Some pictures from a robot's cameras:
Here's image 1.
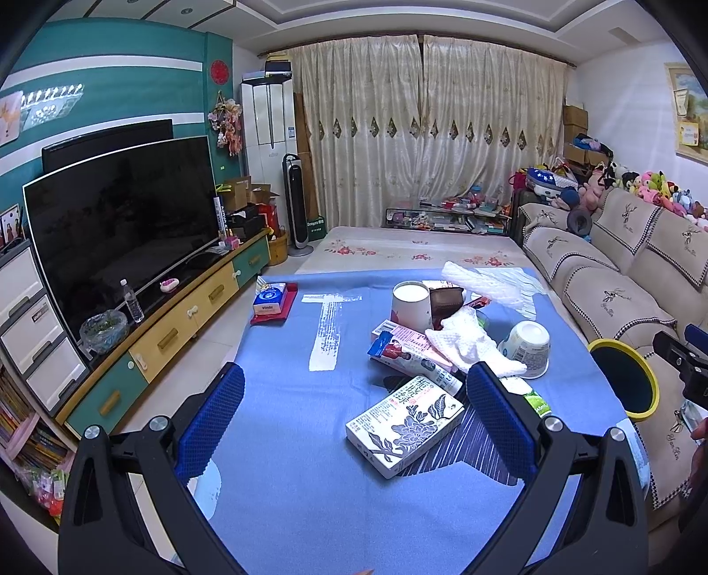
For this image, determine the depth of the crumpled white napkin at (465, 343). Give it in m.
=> 0.320
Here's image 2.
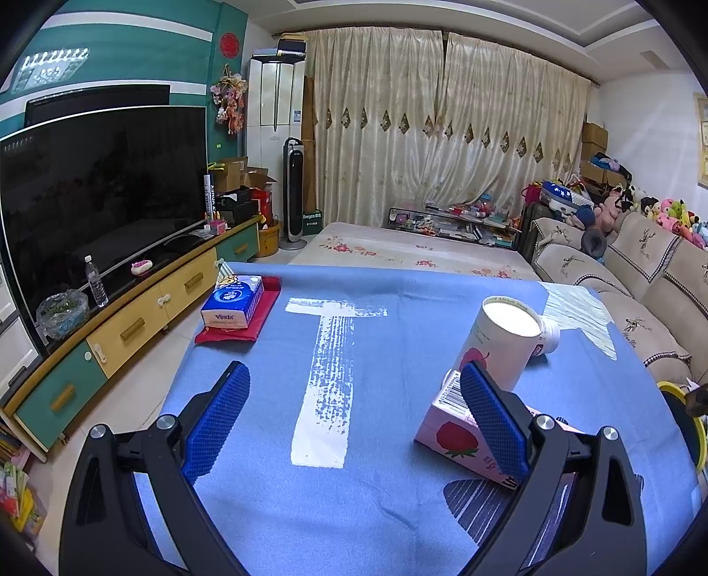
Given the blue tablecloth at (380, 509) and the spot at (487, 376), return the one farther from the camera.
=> blue tablecloth at (380, 509)
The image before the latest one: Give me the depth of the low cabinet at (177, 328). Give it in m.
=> 1.328
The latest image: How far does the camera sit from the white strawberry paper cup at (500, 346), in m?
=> 0.164
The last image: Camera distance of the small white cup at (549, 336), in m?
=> 0.234
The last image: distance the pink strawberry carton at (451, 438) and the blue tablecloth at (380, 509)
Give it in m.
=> 0.066
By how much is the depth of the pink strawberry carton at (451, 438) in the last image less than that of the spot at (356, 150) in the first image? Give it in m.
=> 2.479
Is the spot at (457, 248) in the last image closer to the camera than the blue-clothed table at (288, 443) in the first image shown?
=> no
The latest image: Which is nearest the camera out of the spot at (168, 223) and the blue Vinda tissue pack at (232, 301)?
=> blue Vinda tissue pack at (232, 301)
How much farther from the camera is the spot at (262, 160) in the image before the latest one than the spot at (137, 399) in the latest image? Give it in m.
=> 1.429
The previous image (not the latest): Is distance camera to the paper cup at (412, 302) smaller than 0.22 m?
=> no
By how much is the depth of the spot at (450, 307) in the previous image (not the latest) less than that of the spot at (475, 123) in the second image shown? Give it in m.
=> 1.672
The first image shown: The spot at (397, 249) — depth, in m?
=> 2.165
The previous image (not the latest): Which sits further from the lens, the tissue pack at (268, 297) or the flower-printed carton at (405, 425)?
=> tissue pack
